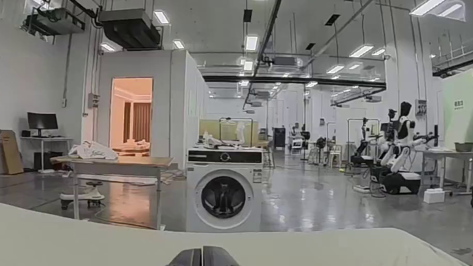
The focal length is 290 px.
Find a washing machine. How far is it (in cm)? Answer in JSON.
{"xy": [222, 177], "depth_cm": 230.4}
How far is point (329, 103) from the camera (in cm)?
857.1
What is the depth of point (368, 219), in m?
3.047
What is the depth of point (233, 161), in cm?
225.1
